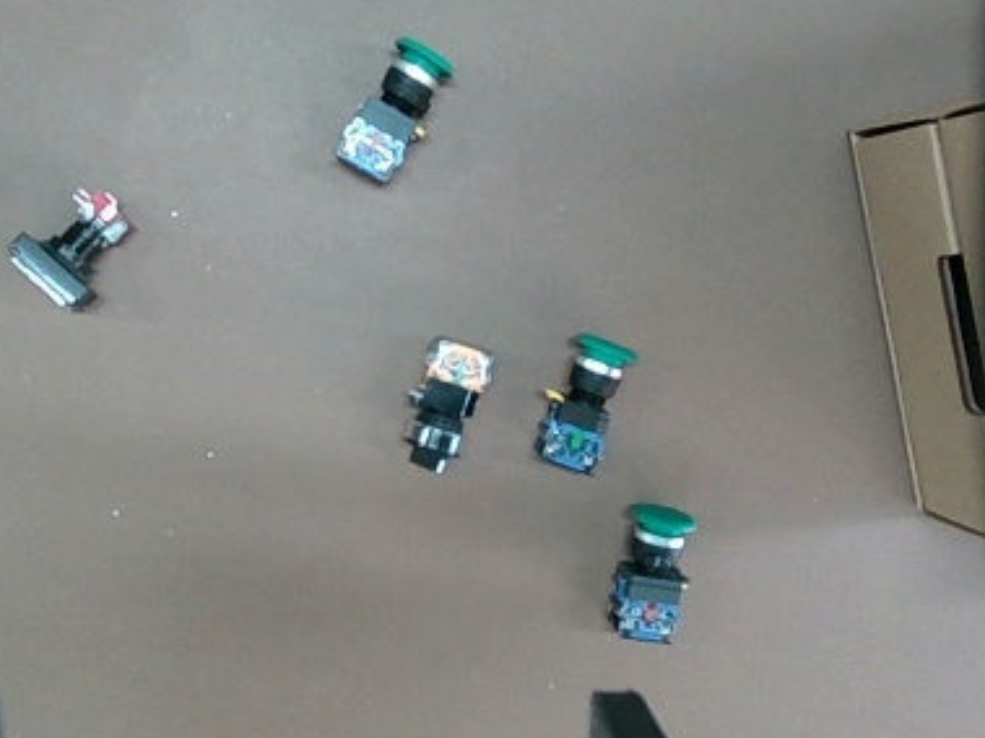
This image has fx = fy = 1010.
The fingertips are 44.9cm off the work surface.
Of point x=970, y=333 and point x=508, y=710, point x=508, y=710 is lower.
